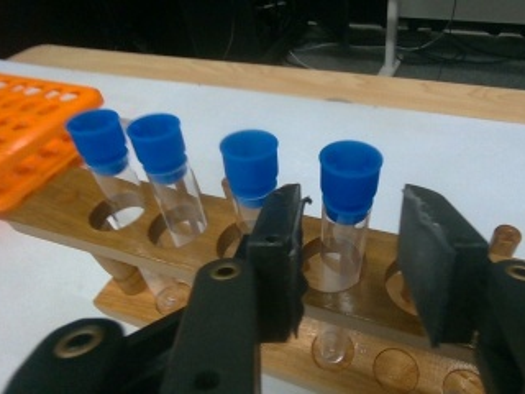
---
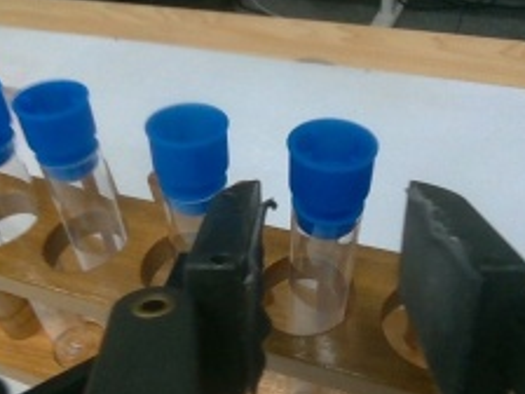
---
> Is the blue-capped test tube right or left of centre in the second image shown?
left
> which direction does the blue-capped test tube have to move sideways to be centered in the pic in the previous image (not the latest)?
right
